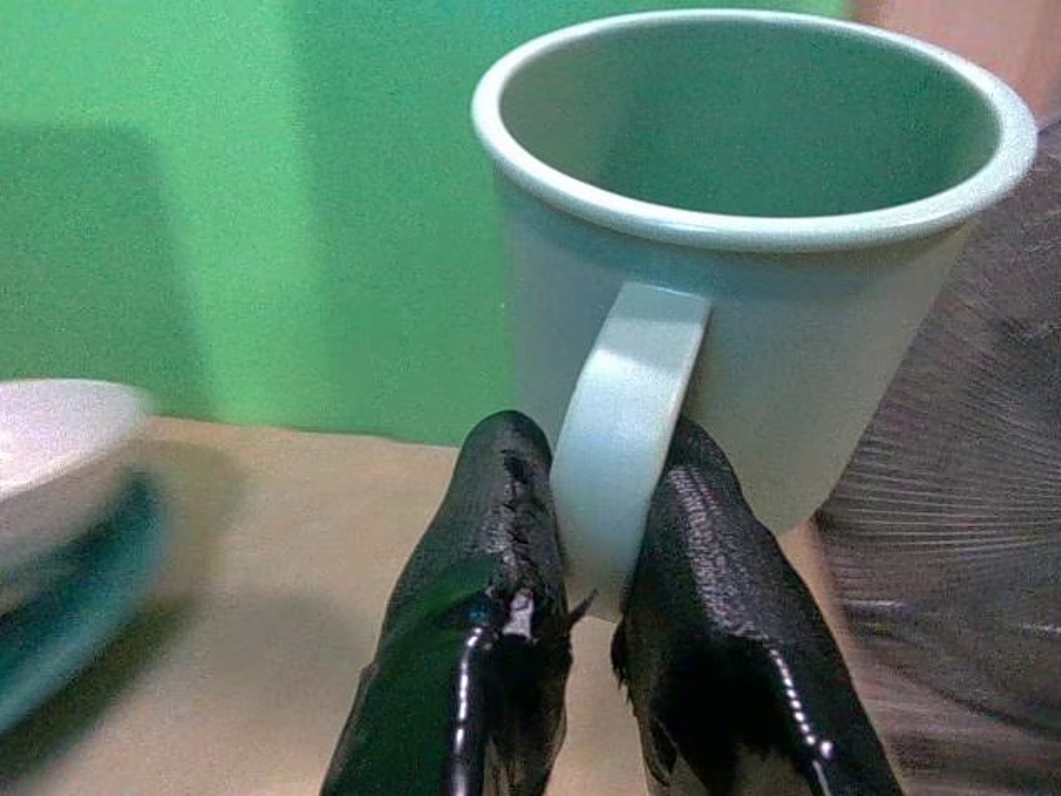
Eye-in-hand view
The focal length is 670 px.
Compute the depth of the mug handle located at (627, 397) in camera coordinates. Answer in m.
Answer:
0.073 m
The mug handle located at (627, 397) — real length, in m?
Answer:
0.036 m
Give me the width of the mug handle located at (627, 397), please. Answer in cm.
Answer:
1.2 cm
